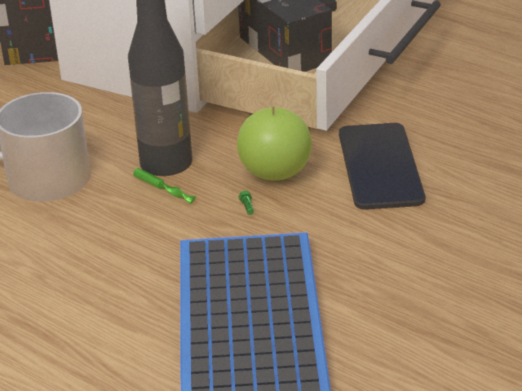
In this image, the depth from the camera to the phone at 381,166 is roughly four feet.
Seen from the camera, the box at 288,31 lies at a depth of five feet.
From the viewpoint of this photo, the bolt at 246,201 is four feet away.
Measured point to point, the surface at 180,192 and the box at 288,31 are one foot apart.
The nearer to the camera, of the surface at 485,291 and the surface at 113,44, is the surface at 485,291.
